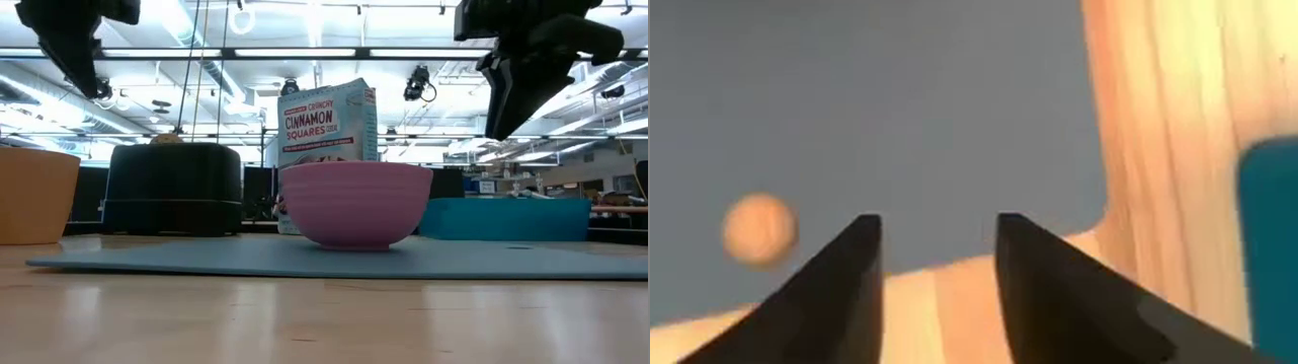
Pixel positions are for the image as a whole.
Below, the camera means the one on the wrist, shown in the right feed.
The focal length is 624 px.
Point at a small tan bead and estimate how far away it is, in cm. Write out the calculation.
Pixel: (758, 226)
Endpoints: (721, 230), (798, 230)
Size in pixels = 798 - 721 = 77 px
Real size ~ 2.6 cm
Distance = focal length * real size / size in pixels = 624 * 2.6 / 77 = 21.1 cm
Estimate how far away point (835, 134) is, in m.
0.226
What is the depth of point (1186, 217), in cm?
28.4
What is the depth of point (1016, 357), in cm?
9.4
